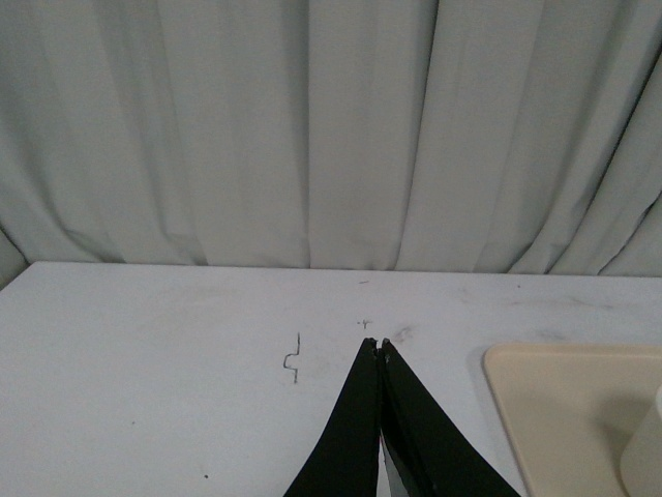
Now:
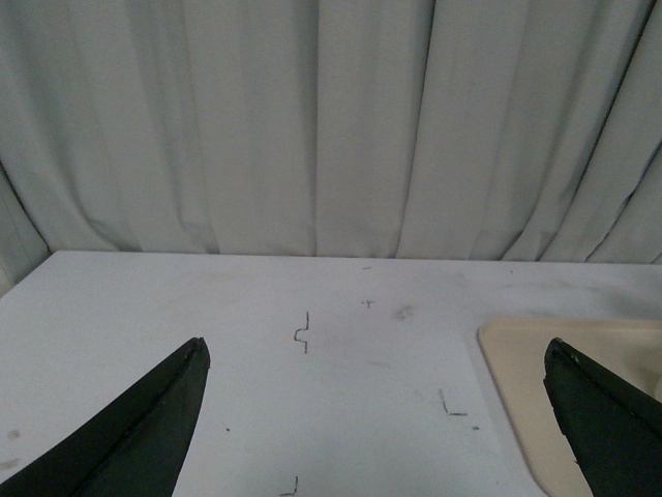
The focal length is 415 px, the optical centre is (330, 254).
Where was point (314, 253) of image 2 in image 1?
[308, 265]
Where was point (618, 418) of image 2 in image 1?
on the gripper
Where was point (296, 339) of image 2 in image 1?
[285, 366]
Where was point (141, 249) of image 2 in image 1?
[123, 260]
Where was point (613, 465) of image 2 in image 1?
on the gripper
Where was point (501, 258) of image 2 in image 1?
[508, 271]
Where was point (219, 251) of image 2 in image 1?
[207, 262]
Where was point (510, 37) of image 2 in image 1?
[523, 35]
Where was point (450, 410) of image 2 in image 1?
hidden
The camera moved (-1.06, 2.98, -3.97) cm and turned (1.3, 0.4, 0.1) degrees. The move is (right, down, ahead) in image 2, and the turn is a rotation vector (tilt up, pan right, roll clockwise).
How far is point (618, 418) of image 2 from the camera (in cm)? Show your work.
Same point in image 1: it moves with the camera, so can't triangulate
Depth ≈ 7.7 cm
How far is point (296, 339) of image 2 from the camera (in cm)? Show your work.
Same point in image 1: (285, 366)
Lens distortion: small
Corrected for the turn = (285, 366) rotated by (-1.3, -0.4, -0.1) degrees = (282, 376)
Shift in y = 376 − 339 = 37 px
Pixels from centre = 376 − 254 = 122 px
Depth = (focal length × move down − pixels from centre × move ahead) / shift = (415 × 2.98 − 122 × (-3.97)) / 37 = (1236.7 − (-484.34)) / 37 = 1721.04 / 37 = 46.5 cm
